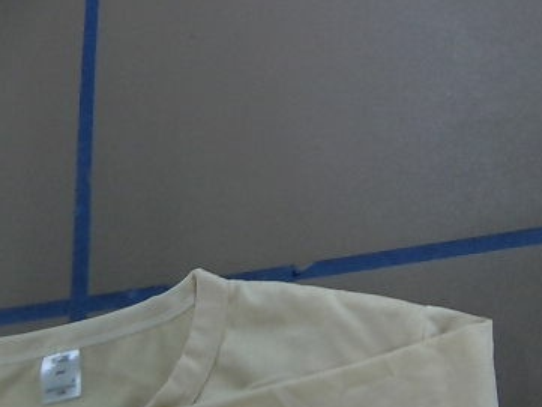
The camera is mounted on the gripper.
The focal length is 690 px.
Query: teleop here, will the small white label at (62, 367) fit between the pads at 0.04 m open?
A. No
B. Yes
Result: B. Yes
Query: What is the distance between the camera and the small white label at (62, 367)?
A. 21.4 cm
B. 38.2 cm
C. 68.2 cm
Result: B. 38.2 cm
